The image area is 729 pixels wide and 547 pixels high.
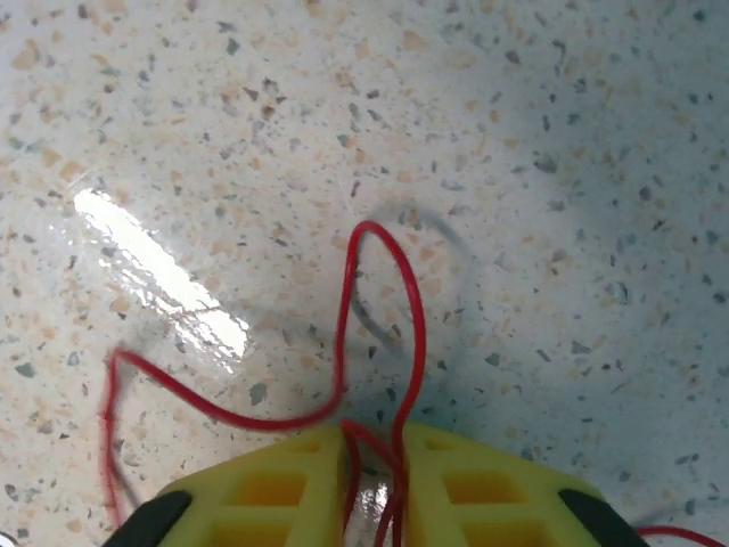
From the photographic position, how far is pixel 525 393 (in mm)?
92

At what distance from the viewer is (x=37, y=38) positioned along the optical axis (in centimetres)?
8.0

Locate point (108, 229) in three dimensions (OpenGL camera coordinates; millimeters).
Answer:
(-50, 9, -86)

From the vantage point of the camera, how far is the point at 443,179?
85mm

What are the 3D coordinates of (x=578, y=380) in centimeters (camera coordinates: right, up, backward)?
(4.4, -2.1, -9.2)

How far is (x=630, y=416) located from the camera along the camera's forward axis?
0.09 meters

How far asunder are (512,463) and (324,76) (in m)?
0.07

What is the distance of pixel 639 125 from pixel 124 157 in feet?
0.32

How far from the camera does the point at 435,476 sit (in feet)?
0.22

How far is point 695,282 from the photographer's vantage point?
8.8cm

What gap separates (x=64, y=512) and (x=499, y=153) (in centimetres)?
11.7

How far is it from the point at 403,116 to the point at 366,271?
0.03 metres

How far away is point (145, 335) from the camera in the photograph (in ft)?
0.29

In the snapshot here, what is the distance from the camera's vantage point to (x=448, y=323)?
0.293 feet
